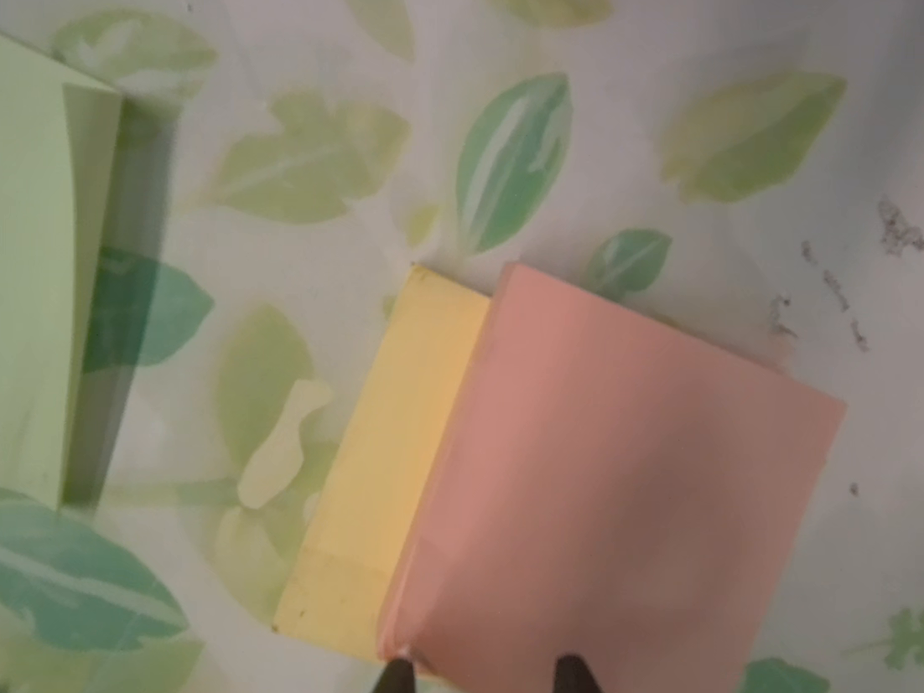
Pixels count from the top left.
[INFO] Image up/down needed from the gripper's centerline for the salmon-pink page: Up
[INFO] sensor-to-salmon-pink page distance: 11 cm
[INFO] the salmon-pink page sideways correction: Right by 3 cm
